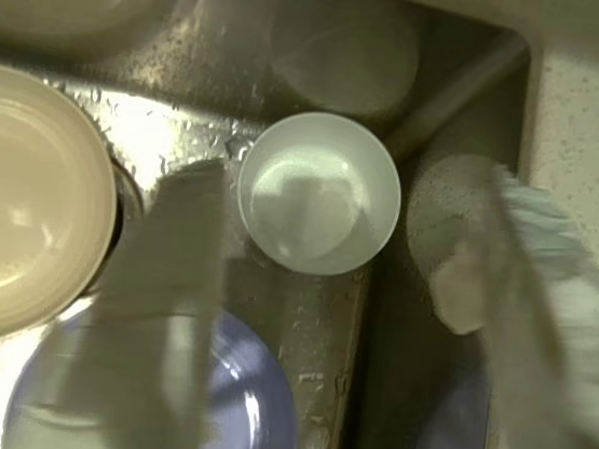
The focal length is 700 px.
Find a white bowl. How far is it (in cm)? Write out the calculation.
Pixel: (318, 192)
Opposite edges: (319, 112), (319, 275)
Size in pixels = 275 − 112 = 163 px
Actual size ≈ 12.2 cm
Distance = focal length × actual size ÷ size in pixels = 700 × 12.2 ÷ 163 = 52.4 cm
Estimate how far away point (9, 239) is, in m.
0.497
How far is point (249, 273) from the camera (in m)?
0.540
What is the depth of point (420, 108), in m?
0.484
